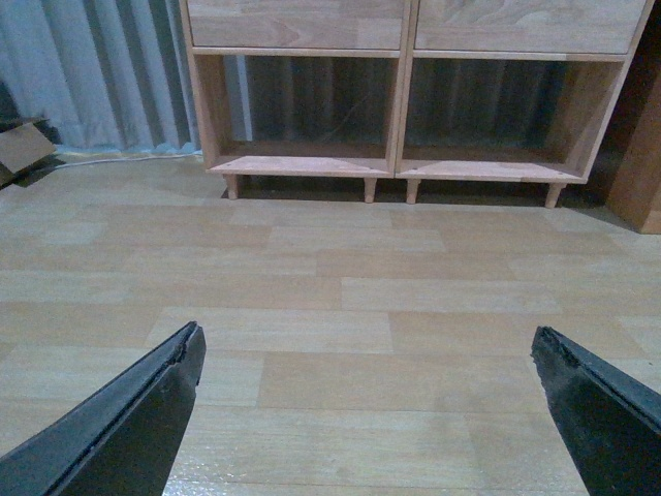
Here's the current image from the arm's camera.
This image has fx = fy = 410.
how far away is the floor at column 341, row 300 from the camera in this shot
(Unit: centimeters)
About 92.8cm.
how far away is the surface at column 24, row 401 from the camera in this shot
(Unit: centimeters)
About 68.4cm.
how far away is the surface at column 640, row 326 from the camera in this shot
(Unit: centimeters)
About 86.8cm.
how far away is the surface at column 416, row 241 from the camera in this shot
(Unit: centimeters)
About 114.8cm.
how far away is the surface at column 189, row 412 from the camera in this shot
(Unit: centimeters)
About 9.4cm.
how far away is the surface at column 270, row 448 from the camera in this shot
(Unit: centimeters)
About 62.8cm.
